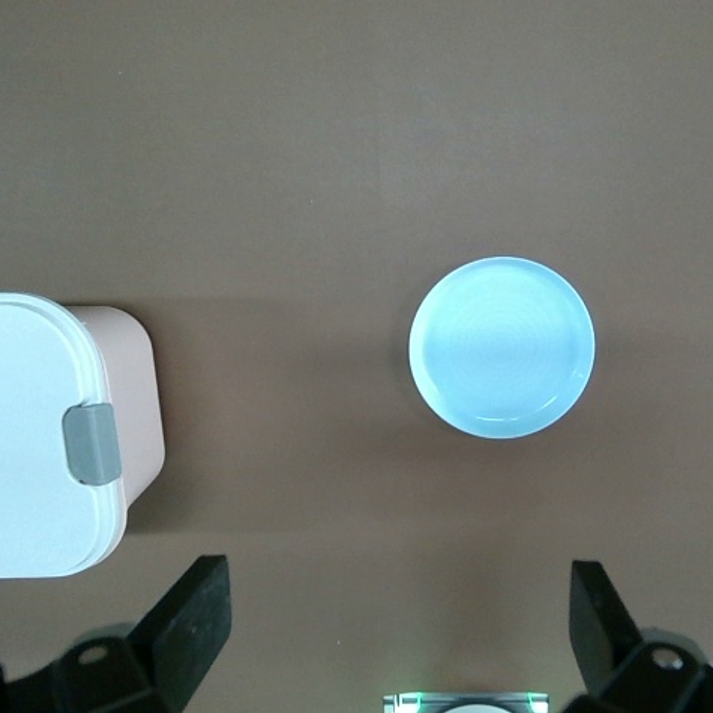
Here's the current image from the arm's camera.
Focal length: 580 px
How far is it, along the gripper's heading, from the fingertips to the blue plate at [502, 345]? 430 mm.
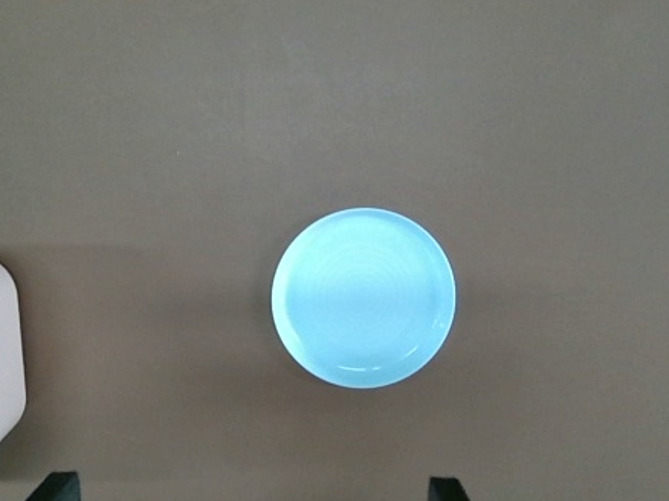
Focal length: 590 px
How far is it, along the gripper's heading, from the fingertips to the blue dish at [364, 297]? 442 mm.
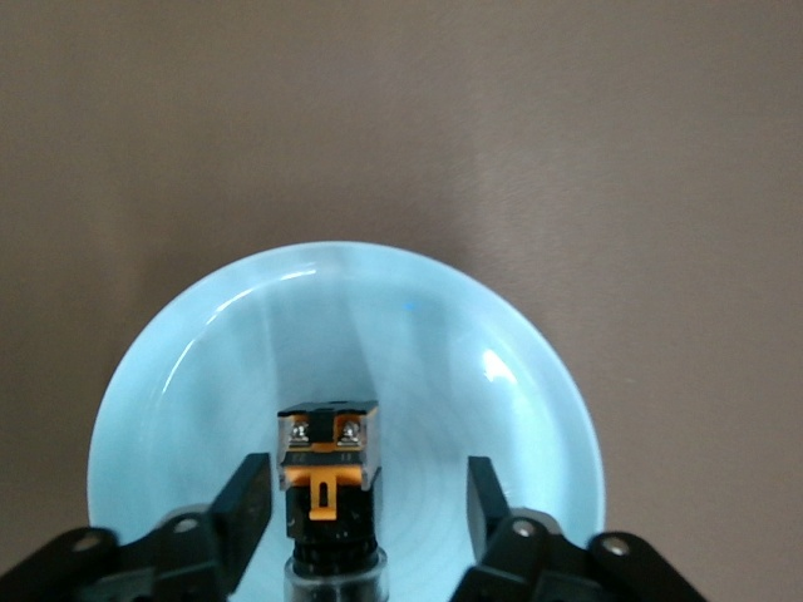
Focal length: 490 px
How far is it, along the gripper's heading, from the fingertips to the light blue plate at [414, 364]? 18 mm.
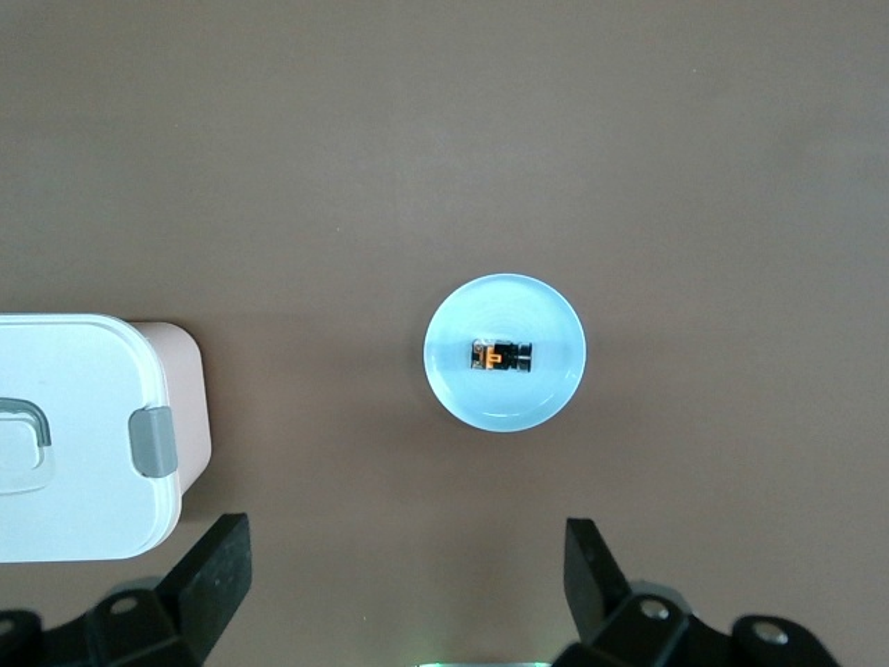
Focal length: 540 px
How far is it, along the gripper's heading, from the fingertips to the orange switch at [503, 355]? 440 mm.
